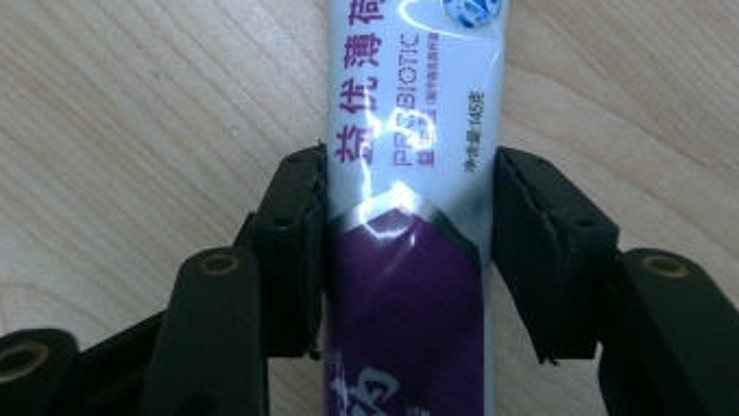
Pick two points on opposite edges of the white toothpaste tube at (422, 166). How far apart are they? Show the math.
Real size ≈ 2.9 cm
Opposite edges: (329, 166), (492, 166)
Size in pixels = 492 − 329 = 163 px
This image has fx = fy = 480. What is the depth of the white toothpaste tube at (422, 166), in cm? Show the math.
Distance from the camera = focal length × real size ÷ size in pixels = 480 × 2.9 ÷ 163 = 8.5 cm
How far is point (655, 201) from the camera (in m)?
0.12
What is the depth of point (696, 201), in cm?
11.5
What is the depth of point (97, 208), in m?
0.11
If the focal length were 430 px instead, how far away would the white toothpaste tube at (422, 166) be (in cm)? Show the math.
Distance from the camera = focal length × real size ÷ size in pixels = 430 × 2.9 ÷ 163 = 7.7 cm
